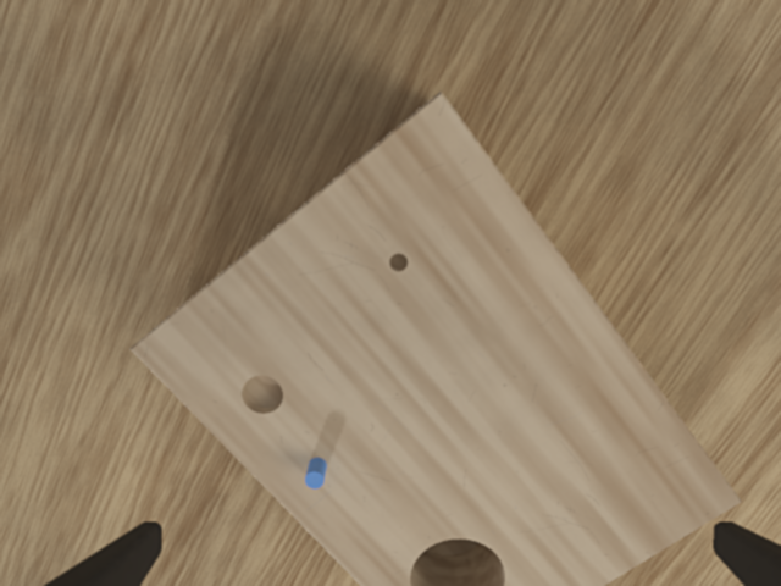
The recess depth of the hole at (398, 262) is 0.3 centimetres.
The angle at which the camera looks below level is 74°.
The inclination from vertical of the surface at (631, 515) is 90°.
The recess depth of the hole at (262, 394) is 0.3 centimetres.
